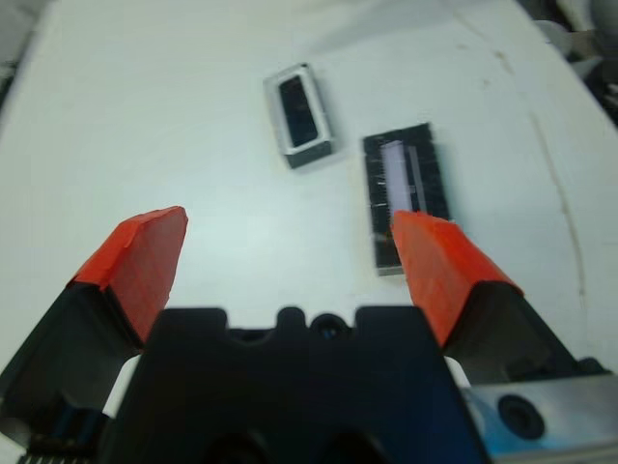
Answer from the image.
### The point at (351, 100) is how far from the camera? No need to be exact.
The point at (351, 100) sits about 28 cm away.

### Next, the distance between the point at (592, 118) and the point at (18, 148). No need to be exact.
Estimated: 76 cm.

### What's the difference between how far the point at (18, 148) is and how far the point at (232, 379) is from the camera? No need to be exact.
I'd say 45 cm.

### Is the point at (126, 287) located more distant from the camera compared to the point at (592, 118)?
no

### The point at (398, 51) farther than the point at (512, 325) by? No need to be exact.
It's 21 cm deeper.

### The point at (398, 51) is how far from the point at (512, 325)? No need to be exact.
It's about 30 cm.

